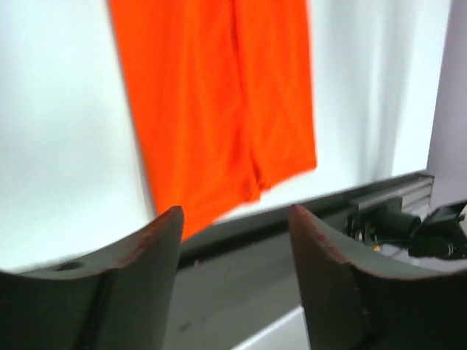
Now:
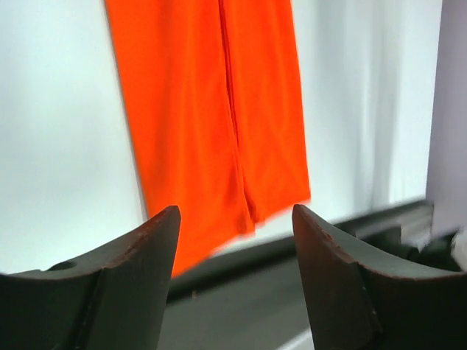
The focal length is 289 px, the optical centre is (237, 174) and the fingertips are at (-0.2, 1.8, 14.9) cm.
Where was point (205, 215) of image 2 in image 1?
[208, 180]
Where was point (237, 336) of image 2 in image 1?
[239, 306]
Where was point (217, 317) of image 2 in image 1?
[220, 287]
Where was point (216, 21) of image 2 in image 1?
out of view
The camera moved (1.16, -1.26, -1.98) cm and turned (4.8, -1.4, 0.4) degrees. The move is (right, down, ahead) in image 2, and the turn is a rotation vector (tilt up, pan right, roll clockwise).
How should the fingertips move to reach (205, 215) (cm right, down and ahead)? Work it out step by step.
Match in image 1: (208, 180)
Lens distortion: small
Without the rotation = (208, 180) rotated by (-4.8, 1.4, -0.4) degrees = (215, 204)
Shift in y = 204 − 215 = -11 px
Pixels from centre = 204 − 174 = 30 px
Depth = (focal length × move down − pixels from centre × move ahead) / shift = (289 × (-1.26) − 30 × (-1.98)) / (-11) = (-364.14 − (-59.4)) / (-11) = -304.74 / (-11) = 27.7 cm
Right of the camera = (x − centre x) × depth / focal length = (205 − 237) × 27.7 / 289 = -3.1 cm
Down from the camera = (y − centre y) × depth / focal length = (215 − 174) × 27.7 / 289 = 3.9 cm
From the fingertips = (right, down, depth) − fingertips = (-3.1, 3.9, 27.7) − (-0.2, 1.8, 14.9) = (-2.9, 2.1, 12.8) cm
Between the fingers? no
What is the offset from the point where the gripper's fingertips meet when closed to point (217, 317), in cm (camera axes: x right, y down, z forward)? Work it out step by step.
Match in image 1: (220, 287)
Lens distortion: small, but there's too little parallax to triangulate reliably
Depth ≈ 29.1 cm
Right of the camera ≈ -2.0 cm
Down from the camera ≈ 14.6 cm
From the fingertips = (right, down, depth) − fingertips = (-2.0, 14.6, 29.1) − (-0.2, 1.8, 14.9) = (-1.8, 12.8, 14.2) cm
Between the fingers? no
